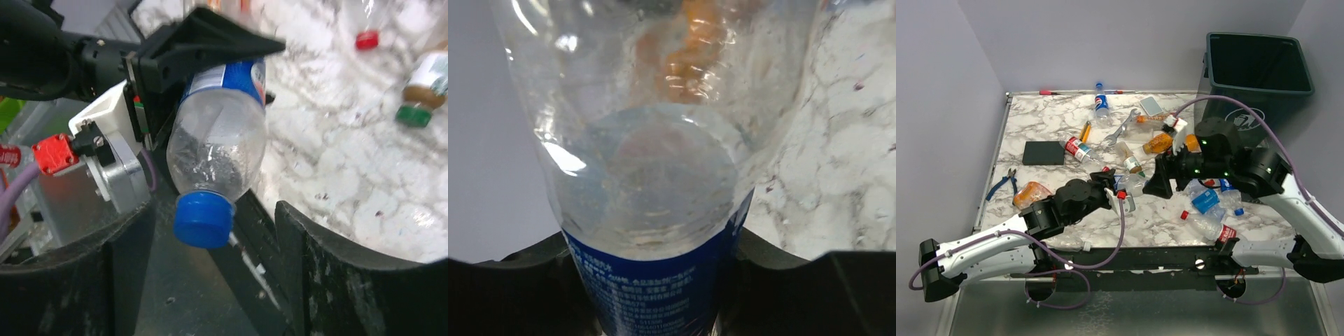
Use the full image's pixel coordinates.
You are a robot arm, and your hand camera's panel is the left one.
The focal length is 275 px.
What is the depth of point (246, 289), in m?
0.483
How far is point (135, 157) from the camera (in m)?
0.164
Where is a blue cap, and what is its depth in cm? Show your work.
Location: (203, 219)
Endpoints: (174, 215), (232, 223)
Span in the image = sqrt((232 - 174)^2 + (223 - 215)^2) = 59 px
True span: about 3.0 cm
Distance = focal length * true span / span in the image = 275 * 3.0 / 59 = 14.0 cm
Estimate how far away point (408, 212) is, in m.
0.389
